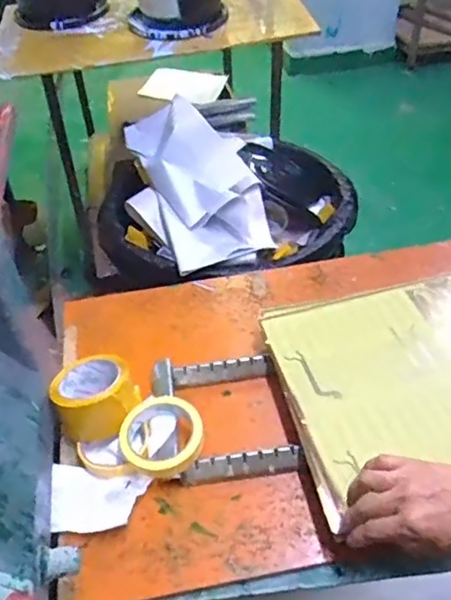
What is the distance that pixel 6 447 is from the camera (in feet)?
1.936

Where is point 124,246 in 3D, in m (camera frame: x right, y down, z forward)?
(-0.201, -0.106, 1.154)

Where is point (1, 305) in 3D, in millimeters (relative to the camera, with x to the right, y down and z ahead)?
(-241, 6, 625)

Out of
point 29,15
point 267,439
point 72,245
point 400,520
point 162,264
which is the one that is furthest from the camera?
point 72,245

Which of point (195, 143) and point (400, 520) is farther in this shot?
point (195, 143)

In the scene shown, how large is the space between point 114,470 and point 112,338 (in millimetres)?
235

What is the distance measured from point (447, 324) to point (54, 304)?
126.9cm

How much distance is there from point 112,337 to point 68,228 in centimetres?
131.9

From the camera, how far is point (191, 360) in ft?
2.896

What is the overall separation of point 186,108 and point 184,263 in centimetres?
30.8

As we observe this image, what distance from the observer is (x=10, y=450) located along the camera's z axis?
23.44 inches

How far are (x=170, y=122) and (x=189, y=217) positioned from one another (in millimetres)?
195

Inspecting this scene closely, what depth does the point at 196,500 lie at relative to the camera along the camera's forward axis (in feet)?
2.243

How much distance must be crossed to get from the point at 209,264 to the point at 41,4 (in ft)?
2.645

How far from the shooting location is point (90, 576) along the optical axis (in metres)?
0.627

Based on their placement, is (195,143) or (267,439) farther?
(195,143)

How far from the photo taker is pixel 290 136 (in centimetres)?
246.9

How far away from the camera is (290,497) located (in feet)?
2.225

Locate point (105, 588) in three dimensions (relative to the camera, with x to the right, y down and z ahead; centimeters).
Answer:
(-12.7, 30.6, 61.8)

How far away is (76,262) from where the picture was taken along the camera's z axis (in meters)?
2.066

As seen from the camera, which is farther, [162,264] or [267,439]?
[162,264]

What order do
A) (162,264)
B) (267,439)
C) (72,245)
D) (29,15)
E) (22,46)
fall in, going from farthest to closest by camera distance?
(72,245)
(29,15)
(22,46)
(162,264)
(267,439)

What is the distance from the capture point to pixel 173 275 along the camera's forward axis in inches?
42.55
